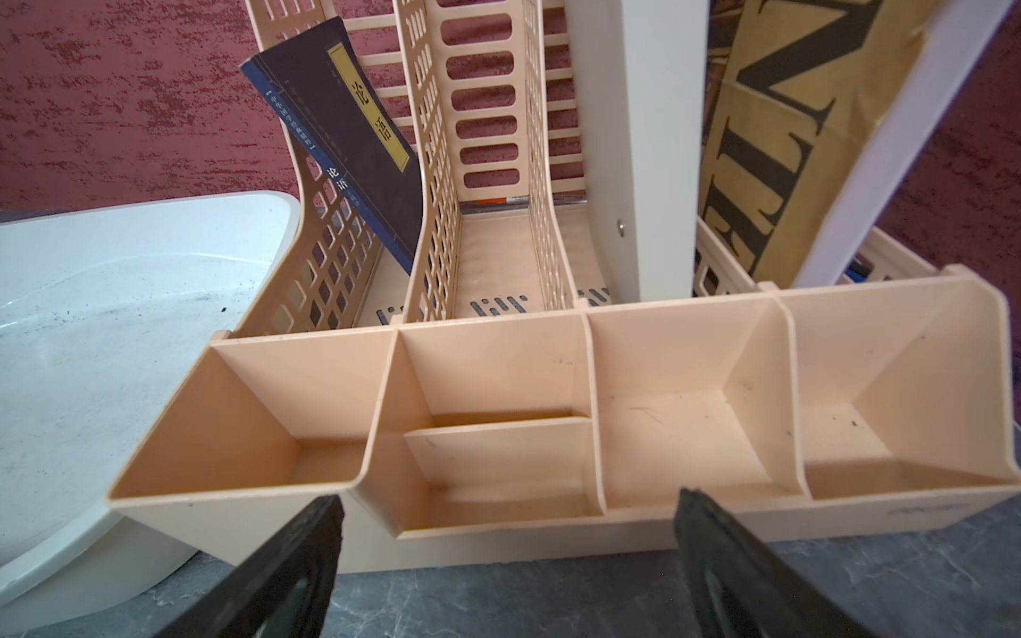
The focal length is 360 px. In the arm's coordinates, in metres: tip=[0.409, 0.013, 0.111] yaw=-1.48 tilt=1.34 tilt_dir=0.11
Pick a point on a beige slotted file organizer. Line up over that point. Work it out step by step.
Beige slotted file organizer: at (496, 386)
Spot straight below the gripper: (524, 620)
Offset right in the picture ≈ -0.009 m
Offset up in the picture ≈ 0.080 m
Picture right, in the arm's axes = (cos(yaw), sin(yaw)) = (cos(-1.48), sin(-1.48)) = (0.091, -0.996)
Picture up, in the arm's axes = (-sin(yaw), cos(yaw)) = (0.996, 0.091)
Move = offset right × picture right + offset up × picture up = -0.009 × (0.091, -0.996) + 0.080 × (0.996, 0.091) = (0.079, 0.016) m
Goal = tip + move = (0.409, 0.013) + (0.079, 0.016) = (0.488, 0.029) m
Distance to move = √(0.079² + 0.016²) = 0.081 m
Lined up before moving (within 0.02 m)? 0.081 ≥ 0.02, so no
